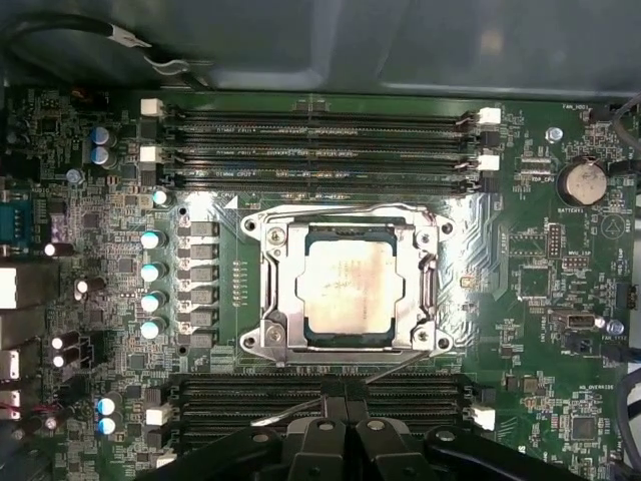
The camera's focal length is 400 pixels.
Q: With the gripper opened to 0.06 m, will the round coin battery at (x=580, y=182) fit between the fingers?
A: yes
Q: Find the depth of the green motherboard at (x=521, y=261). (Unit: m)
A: I'd say 0.196 m.
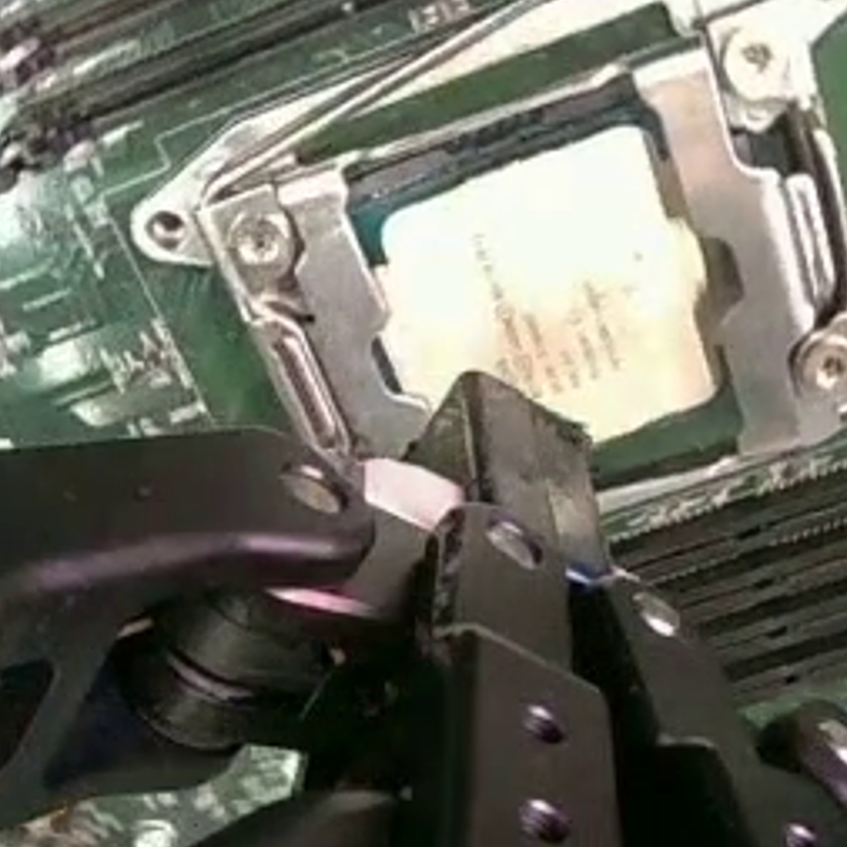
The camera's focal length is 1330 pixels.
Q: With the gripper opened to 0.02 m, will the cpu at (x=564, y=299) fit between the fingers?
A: no
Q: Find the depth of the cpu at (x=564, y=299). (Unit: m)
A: I'd say 0.186 m.
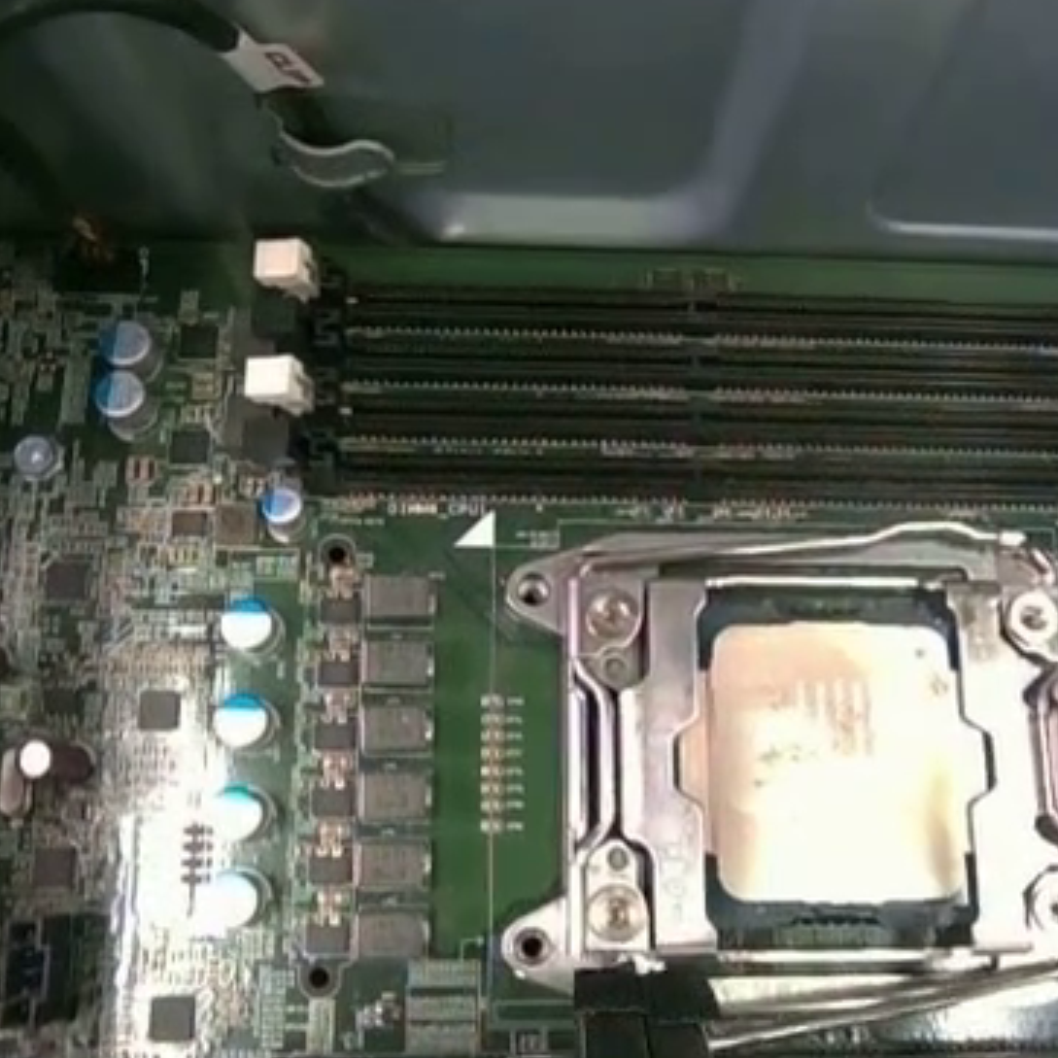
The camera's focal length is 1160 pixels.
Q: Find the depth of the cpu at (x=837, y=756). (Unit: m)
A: I'd say 0.181 m.
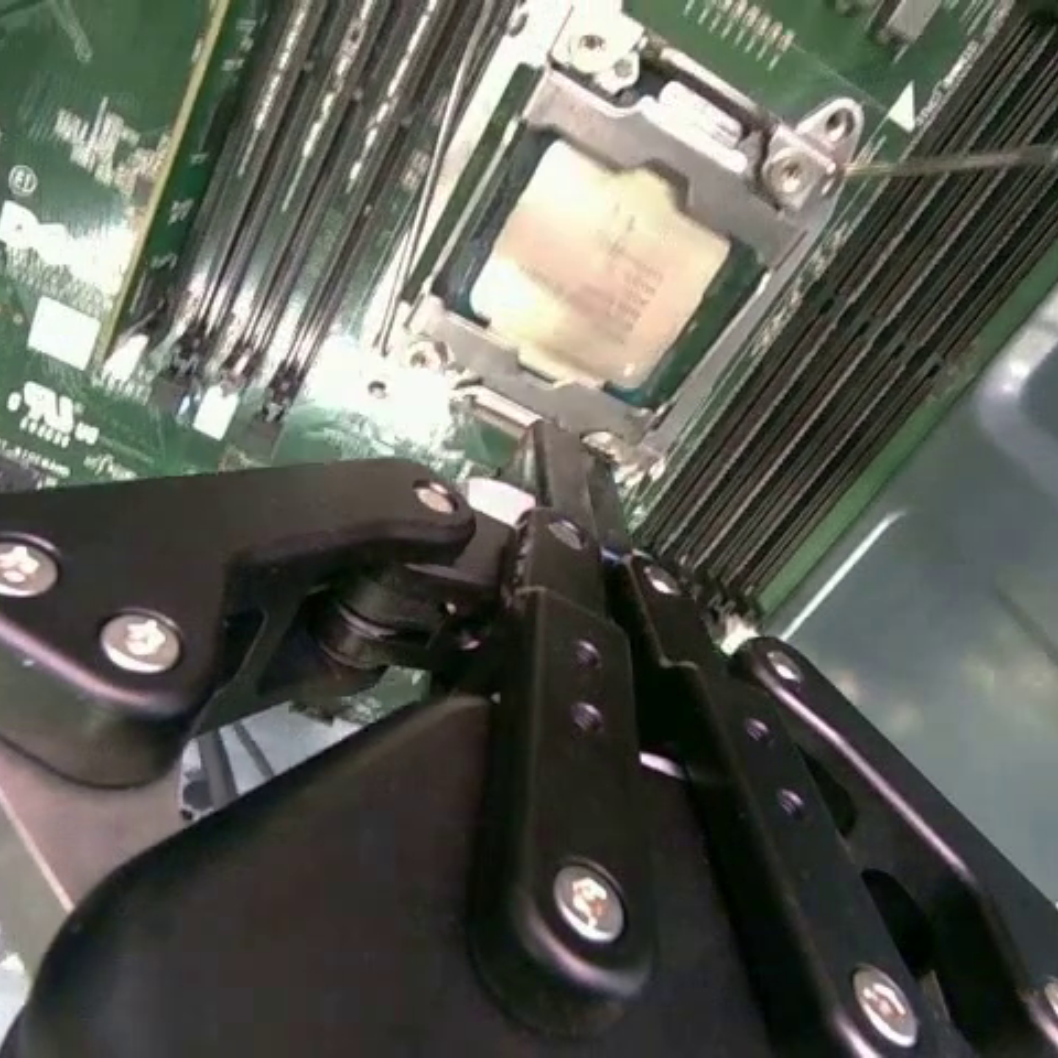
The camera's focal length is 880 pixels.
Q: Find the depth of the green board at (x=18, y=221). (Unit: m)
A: I'd say 0.180 m.
